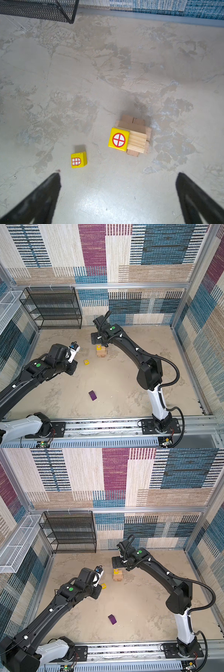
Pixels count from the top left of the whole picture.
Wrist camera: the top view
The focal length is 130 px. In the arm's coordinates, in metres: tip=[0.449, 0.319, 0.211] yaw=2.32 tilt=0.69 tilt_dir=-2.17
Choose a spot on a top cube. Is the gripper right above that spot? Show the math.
Top cube: pixel (119, 139)
Going straight down, the gripper lands at: (132, 153)
Error right in the image ≈ -0.014 m
Error up in the image ≈ 0.028 m
Image right, in the arm's axes = (cos(yaw), sin(yaw)) = (cos(2.32), sin(2.32)) = (-0.681, 0.732)
Image up, in the arm's axes = (-sin(yaw), cos(yaw)) = (-0.732, -0.681)
Move = error right * image right + error up * image up = -0.014 * (-0.681, 0.732) + 0.028 * (-0.732, -0.681) = (-0.011, -0.029) m
Target = tip + move = (0.449, 0.319) + (-0.011, -0.029) = (0.438, 0.290) m
Length of the move = sqrt((-0.011)^2 + (-0.029)^2) = 0.031 m
Lined up (within 0.02 m)? 0.031 >= 0.02, so no
